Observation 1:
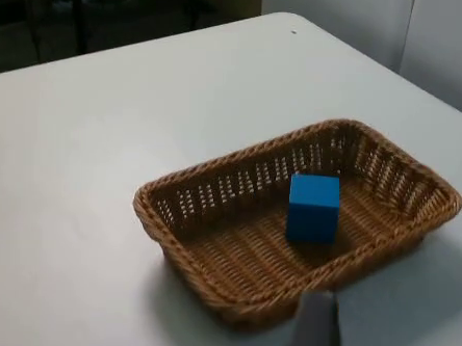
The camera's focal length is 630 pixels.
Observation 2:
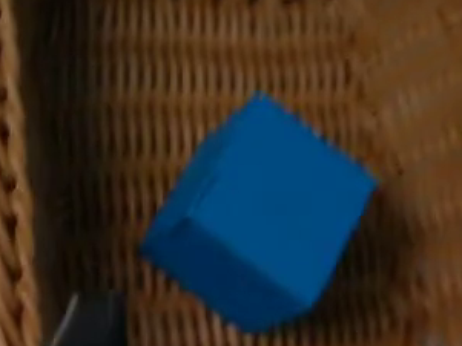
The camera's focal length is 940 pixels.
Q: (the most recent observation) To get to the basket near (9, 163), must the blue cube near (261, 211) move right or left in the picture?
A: left
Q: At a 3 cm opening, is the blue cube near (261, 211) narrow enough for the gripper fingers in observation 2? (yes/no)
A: no
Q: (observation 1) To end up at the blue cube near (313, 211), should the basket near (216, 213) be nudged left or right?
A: right
